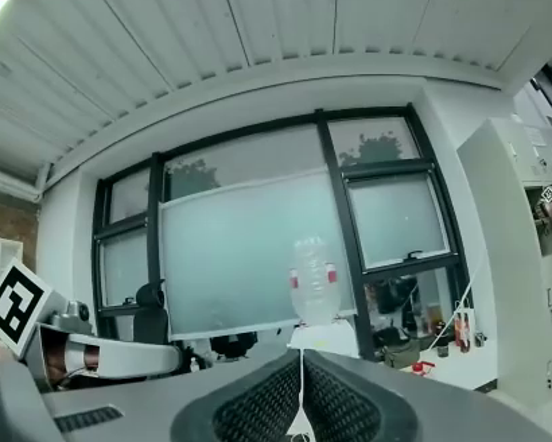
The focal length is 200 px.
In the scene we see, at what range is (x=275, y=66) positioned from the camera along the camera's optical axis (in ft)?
5.159

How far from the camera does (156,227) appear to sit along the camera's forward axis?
1.797m

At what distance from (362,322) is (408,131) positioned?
6.041 feet

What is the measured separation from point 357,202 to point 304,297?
98.7cm

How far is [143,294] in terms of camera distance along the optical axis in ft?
3.726

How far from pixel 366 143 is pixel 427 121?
609mm

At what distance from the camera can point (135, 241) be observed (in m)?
1.834

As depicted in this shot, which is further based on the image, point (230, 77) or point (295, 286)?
point (230, 77)

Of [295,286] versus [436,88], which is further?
[436,88]

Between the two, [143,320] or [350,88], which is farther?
[350,88]

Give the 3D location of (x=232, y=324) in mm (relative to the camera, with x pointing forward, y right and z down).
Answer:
(1498, -370, 820)

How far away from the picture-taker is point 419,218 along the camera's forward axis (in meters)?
1.437

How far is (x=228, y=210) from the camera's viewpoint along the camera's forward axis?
175.1 centimetres

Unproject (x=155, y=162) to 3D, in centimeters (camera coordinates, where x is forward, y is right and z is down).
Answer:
(197.6, -125.0, -62.6)

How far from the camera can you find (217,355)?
1.492m

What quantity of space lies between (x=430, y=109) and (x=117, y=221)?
316.9cm

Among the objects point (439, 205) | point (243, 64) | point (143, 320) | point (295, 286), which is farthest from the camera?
point (243, 64)

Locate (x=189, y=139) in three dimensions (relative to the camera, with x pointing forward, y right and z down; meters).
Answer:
(1.966, -0.879, -0.830)

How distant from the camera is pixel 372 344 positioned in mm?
1213

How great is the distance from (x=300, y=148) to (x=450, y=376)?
7.036ft

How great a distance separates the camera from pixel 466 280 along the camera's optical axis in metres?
1.132

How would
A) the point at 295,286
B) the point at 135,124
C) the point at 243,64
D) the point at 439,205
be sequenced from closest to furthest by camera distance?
the point at 295,286, the point at 439,205, the point at 243,64, the point at 135,124

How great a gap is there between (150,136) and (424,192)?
101.51 inches
